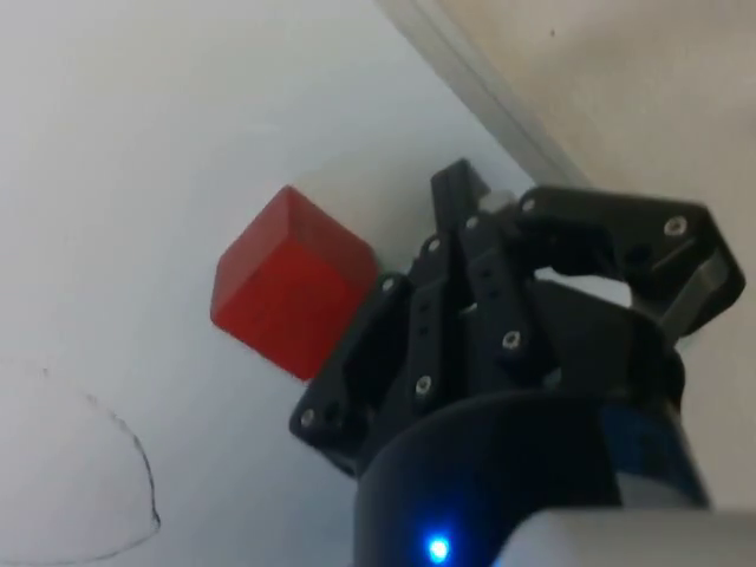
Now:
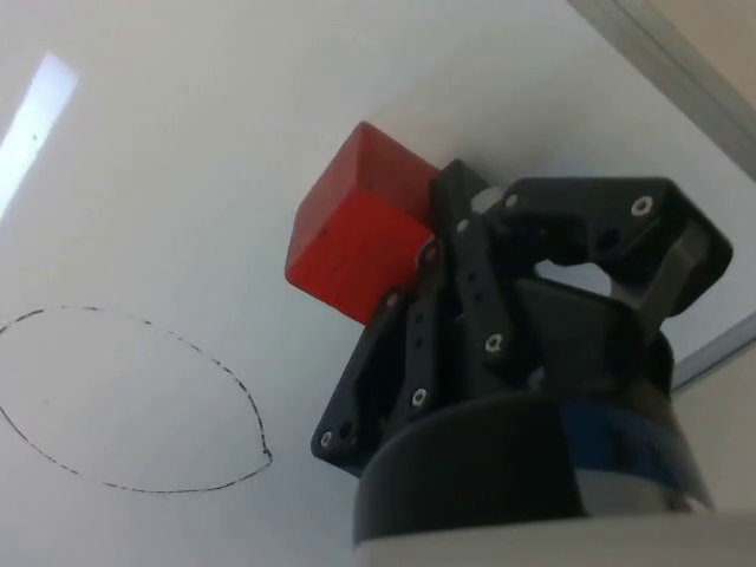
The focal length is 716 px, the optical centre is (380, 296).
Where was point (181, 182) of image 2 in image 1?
[104, 231]
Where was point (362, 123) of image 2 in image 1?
[286, 186]
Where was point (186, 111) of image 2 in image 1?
[119, 164]
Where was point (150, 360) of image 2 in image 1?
[42, 414]
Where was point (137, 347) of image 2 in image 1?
[30, 399]
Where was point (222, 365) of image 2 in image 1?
[118, 417]
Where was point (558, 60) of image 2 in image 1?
[457, 147]
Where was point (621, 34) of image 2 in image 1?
[508, 131]
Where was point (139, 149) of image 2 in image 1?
[67, 196]
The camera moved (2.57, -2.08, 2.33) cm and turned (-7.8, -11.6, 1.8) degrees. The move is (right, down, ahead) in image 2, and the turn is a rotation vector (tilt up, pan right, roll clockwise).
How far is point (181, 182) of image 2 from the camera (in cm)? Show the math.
In image 1: (104, 231)
Lens distortion: small
Corrected for the turn = (104, 231) rotated by (7.8, 11.6, -1.8) degrees = (253, 143)
Parallax in x = 253 − 181 = 72 px
Pixels from centre = 253 − 380 = -127 px
Depth = (focal length × move right − pixels from centre × move ahead) ÷ parallax = (716 × 2.57 − (-127) × 2.33) ÷ 72 = (1840.12 − (-295.91)) ÷ 72 = 2136.03 ÷ 72 = 29.7 cm
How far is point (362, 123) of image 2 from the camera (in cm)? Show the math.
In image 1: (286, 186)
Lens distortion: small
Corrected for the turn = (286, 186) rotated by (7.8, 11.6, -1.8) degrees = (426, 85)
Parallax in x = 426 − 362 = 64 px
Pixels from centre = 426 − 380 = 46 px
Depth = (focal length × move right − pixels from centre × move ahead) ÷ parallax = (716 × 2.57 − 46 × 2.33) ÷ 64 = (1840.12 − 107.18) ÷ 64 = 1732.94 ÷ 64 = 27.1 cm
